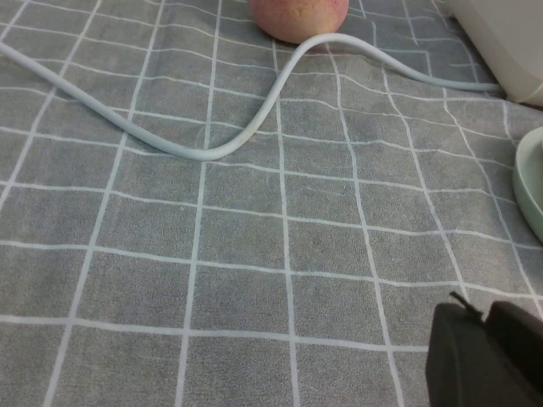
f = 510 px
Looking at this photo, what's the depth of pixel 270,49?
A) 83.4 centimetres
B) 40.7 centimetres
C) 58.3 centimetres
B
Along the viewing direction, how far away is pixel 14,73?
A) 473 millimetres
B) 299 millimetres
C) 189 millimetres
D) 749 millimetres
B
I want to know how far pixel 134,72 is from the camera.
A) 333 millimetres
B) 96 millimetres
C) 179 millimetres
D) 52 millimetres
A
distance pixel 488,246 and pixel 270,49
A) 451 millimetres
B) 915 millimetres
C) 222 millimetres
C
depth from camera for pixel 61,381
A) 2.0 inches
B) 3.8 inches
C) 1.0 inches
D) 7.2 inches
D
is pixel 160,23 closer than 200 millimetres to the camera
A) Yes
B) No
B
